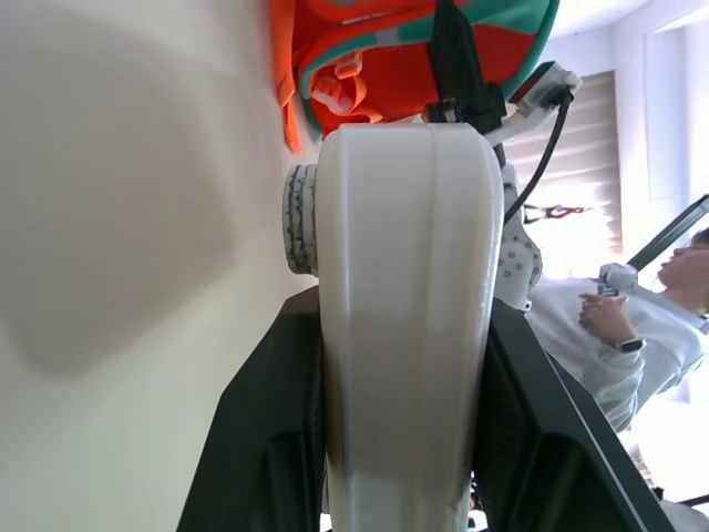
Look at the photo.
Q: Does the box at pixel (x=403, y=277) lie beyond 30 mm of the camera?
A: yes
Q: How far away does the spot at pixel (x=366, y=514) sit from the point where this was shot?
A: 7.5 cm, roughly.
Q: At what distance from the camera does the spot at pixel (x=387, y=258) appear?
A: 6.2 cm or so.
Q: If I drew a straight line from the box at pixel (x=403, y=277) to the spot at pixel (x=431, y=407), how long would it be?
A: I get 2.1 cm.
